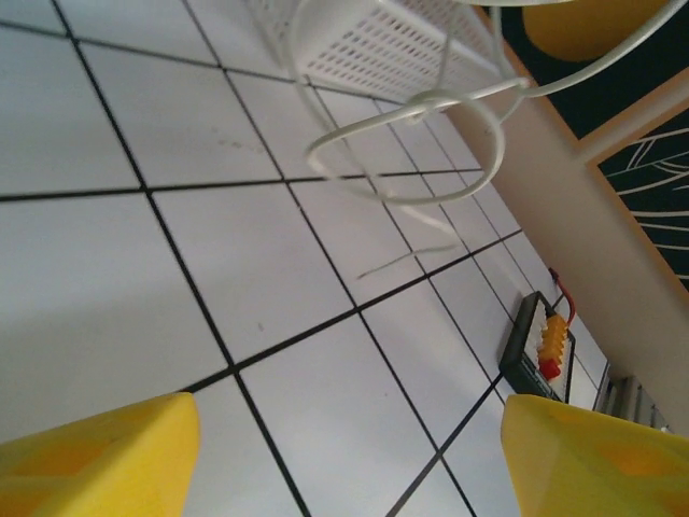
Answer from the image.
Depth to pixel (488,348), please.
(a) 24.8 centimeters
(b) 35.9 centimeters
b
Identify whichever of the yellow connector block near (544,346) and pixel (65,55) lies farther from the camera.
(a) pixel (65,55)
(b) the yellow connector block near (544,346)
b
Judging by depth only, is pixel (224,145) nearer to the viewer than pixel (507,278)?
(a) No
(b) Yes
b
Which is at less depth: pixel (472,207) or pixel (521,449)?
(a) pixel (472,207)
(b) pixel (521,449)
b
Can you tell how far pixel (546,41) is from the camera?
(a) 58.5 centimeters
(b) 26.8 centimeters
(c) 12.3 centimeters
(d) 127.7 centimeters
a
How far apart, point to point, are the yellow connector block near (544,346) and pixel (507,278)?
(a) 17.8 centimeters
(b) 9.3 centimeters
b
